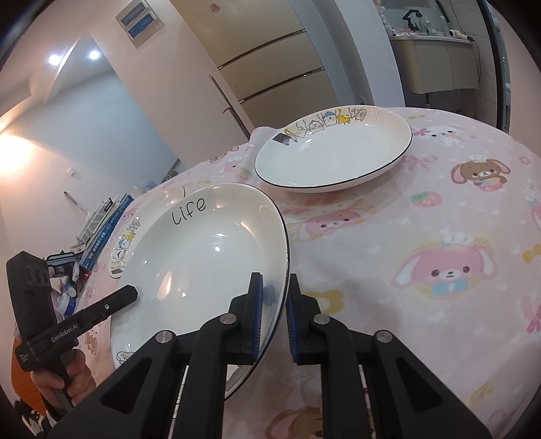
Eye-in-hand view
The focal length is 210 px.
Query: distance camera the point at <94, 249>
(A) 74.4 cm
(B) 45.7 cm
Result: B
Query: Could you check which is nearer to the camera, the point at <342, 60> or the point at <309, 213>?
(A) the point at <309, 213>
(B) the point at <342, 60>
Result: A
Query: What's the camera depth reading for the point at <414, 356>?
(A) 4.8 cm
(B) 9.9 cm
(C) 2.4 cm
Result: A
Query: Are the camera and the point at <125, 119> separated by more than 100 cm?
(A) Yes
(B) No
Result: A
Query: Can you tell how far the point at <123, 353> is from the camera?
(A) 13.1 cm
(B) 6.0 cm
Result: A
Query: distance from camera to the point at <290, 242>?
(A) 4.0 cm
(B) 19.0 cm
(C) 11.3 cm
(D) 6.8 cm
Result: B
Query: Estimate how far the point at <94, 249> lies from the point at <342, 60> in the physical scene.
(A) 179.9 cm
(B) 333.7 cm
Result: A
